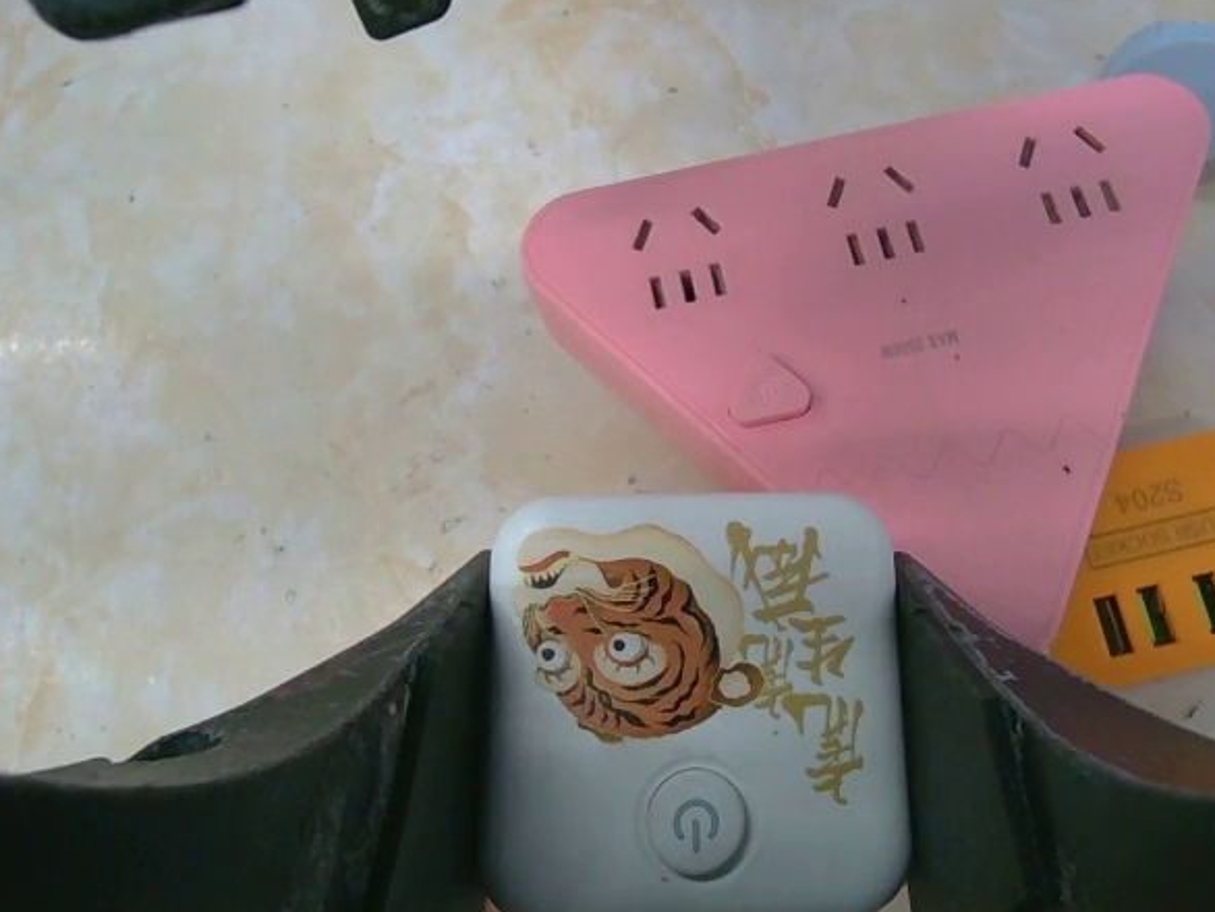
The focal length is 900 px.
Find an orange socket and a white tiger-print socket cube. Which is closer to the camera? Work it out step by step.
Orange socket: at (1201, 591), depth ≈ 18.3 cm
White tiger-print socket cube: at (693, 805), depth ≈ 11.2 cm
Comparison: 11.2 < 18.3
Closer to the camera: white tiger-print socket cube
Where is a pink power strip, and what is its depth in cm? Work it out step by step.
Pixel: (865, 301)
Edges: (565, 196), (1135, 375)
Apparent size = √((1135 − 565)² + (375 − 196)²) = 597 px
Physical size ≈ 12.4 cm
Distance = focal length × physical size ÷ apparent size = 900 × 12.4 ÷ 597 = 18.7 cm
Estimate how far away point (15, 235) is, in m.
0.269
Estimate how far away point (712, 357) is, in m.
0.181
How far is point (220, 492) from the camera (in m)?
0.244
